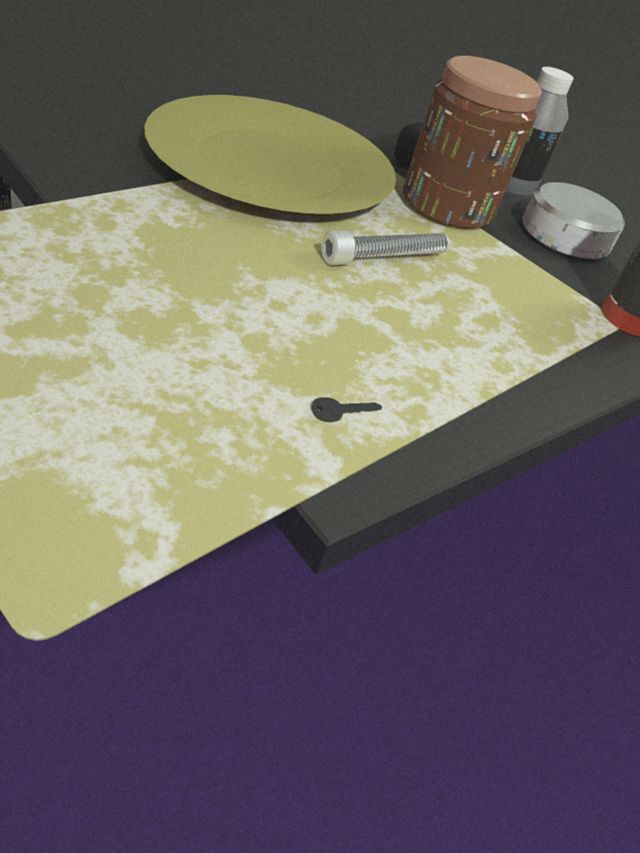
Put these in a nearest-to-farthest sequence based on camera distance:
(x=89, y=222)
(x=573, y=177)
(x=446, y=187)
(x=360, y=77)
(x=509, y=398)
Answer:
(x=509, y=398) < (x=89, y=222) < (x=446, y=187) < (x=573, y=177) < (x=360, y=77)

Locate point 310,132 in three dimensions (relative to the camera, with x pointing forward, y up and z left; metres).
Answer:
(0.717, 0.279, 0.009)

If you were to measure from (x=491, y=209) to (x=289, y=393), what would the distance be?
1.023 ft

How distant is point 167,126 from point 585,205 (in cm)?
37.3

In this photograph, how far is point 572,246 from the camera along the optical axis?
0.658 metres

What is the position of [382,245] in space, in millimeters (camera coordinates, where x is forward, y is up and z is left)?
(572, 137, -47)

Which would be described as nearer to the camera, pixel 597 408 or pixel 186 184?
pixel 597 408

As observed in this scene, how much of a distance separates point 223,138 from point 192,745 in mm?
923

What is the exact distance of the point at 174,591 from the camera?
4.537 feet

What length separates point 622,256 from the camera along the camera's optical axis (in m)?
0.696

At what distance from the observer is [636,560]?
170.8cm

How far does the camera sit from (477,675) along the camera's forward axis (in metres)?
1.396

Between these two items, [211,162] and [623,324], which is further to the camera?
[211,162]

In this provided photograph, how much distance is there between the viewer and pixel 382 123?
806 millimetres

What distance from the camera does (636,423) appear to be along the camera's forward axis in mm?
2097

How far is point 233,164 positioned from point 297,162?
6.2 cm

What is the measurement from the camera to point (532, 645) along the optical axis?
4.835 feet
